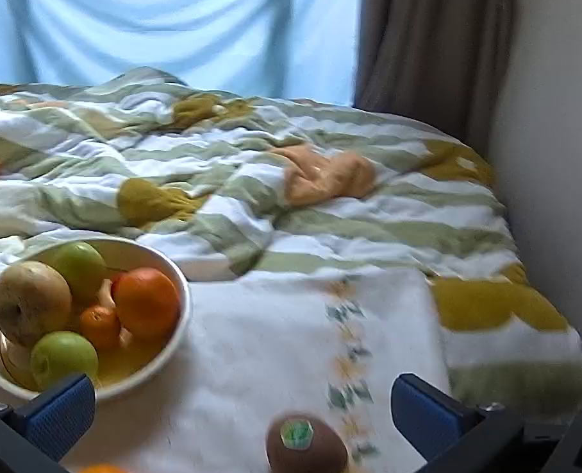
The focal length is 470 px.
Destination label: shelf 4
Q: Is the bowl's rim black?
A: White
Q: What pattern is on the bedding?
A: Striped
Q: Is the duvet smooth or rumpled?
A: The duvet is rumpled.
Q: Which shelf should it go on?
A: It should go on shelf 4.
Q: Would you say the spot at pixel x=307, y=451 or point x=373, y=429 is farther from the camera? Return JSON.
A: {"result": "point x=373, y=429"}
